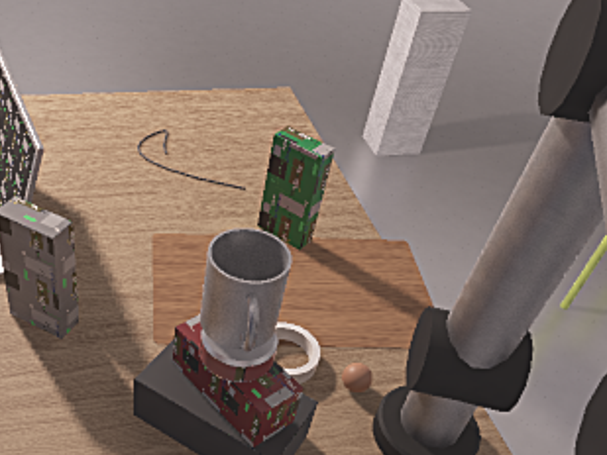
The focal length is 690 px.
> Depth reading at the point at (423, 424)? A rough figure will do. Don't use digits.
Thirty-three inches.
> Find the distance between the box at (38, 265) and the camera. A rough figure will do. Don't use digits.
Thirty-three inches.
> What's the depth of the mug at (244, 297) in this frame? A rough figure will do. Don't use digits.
Twenty-seven inches.
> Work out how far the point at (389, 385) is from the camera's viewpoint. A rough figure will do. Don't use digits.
Thirty-eight inches.
